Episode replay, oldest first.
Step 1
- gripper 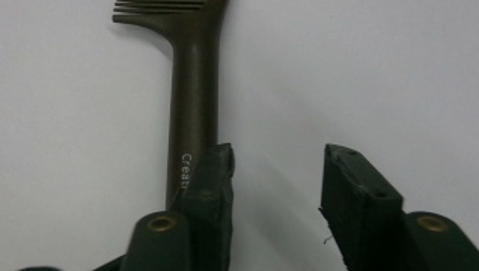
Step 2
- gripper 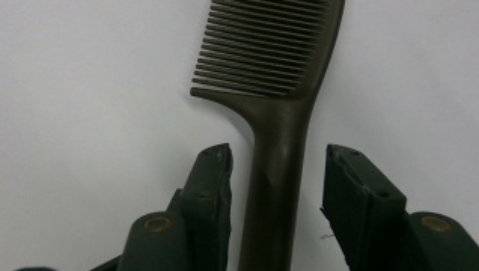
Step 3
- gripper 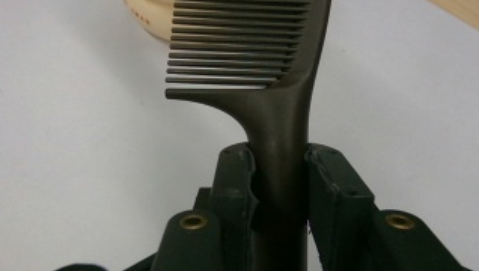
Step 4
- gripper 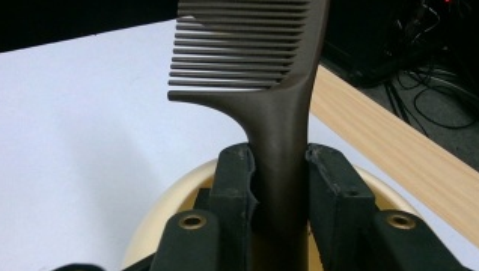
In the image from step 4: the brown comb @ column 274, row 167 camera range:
94 mm
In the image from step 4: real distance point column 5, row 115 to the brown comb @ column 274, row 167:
264 mm
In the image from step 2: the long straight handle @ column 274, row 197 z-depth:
97 mm
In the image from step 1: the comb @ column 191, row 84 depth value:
129 mm
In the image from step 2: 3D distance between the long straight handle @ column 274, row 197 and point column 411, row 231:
40 mm
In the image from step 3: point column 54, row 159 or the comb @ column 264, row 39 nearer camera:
the comb @ column 264, row 39
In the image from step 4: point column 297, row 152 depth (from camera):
95 mm
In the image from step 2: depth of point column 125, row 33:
125 mm
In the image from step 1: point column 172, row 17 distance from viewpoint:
138 mm
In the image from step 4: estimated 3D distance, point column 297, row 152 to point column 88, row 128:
216 mm
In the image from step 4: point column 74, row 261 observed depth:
182 mm
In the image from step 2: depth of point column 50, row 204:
118 mm
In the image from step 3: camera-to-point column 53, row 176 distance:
184 mm
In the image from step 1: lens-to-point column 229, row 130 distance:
141 mm
